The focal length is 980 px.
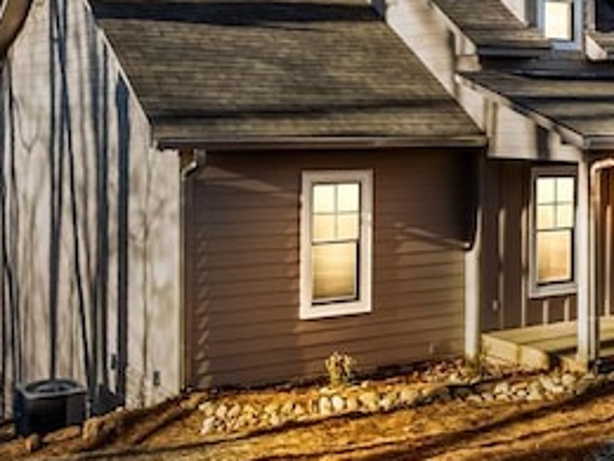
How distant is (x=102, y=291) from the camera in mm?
13668

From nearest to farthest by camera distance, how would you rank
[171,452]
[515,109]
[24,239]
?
[171,452]
[515,109]
[24,239]

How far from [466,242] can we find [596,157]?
230 centimetres

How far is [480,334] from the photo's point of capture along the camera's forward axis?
1280 cm

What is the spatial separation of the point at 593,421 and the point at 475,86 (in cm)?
480

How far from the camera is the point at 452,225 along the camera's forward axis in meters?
12.8

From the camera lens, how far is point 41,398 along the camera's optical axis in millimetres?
12253

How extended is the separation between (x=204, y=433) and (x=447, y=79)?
5.86 meters

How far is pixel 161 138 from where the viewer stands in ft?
34.4

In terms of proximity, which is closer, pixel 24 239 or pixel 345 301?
pixel 345 301

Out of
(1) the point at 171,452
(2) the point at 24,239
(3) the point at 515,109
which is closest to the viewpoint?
(1) the point at 171,452

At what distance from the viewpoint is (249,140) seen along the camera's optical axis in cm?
1085

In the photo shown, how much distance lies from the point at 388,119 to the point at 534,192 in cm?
237

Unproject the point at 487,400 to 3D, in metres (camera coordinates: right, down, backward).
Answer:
(2.09, 1.96, -11.15)

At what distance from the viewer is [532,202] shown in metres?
12.9

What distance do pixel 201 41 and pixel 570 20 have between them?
5390 mm

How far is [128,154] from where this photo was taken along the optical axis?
501 inches

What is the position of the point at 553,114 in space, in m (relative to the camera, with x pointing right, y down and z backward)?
(3.00, -1.41, -11.57)

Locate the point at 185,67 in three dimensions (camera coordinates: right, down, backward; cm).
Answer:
(-145, -197, -1199)

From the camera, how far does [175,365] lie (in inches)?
452

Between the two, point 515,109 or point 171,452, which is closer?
point 171,452

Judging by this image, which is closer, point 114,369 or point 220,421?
point 220,421

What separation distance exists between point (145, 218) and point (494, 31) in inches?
208
